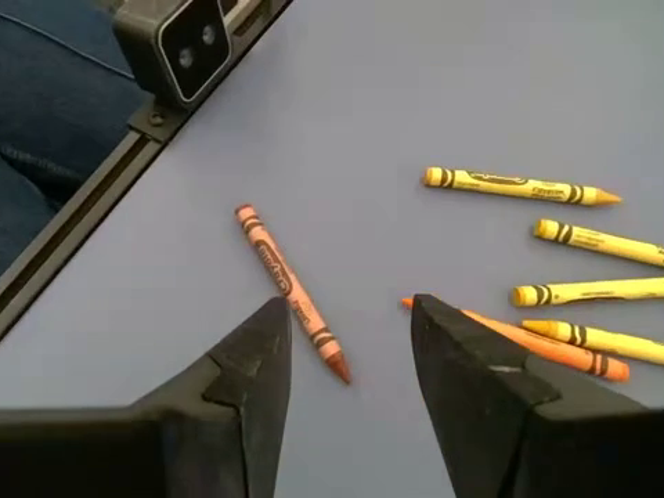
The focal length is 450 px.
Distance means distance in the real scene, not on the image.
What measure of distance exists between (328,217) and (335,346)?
0.062 meters

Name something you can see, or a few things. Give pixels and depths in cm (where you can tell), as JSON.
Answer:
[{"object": "yellow crayons", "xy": [617, 291], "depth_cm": 19.8}, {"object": "single orange-brown crayon", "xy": [291, 293]}]

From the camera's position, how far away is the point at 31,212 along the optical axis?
0.442m

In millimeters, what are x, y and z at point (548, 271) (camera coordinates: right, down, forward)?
(97, 10, 206)

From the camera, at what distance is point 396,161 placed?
227 millimetres

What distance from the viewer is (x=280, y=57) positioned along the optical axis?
252 mm

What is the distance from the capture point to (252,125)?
23.3cm

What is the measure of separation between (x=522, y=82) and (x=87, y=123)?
487 millimetres

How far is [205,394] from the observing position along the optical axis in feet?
0.200

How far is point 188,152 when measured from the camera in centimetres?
22.5

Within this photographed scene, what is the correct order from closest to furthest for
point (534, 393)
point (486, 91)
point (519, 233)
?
point (534, 393), point (519, 233), point (486, 91)

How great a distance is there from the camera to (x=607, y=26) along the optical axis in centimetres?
26.9

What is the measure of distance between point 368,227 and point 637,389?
0.420 ft

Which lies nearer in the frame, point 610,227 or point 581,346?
point 581,346

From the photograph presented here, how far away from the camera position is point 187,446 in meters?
0.041

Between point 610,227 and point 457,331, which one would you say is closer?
point 457,331

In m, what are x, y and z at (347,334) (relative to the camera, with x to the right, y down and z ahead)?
(0.006, 0.036, 0.191)

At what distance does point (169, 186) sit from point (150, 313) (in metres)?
0.064
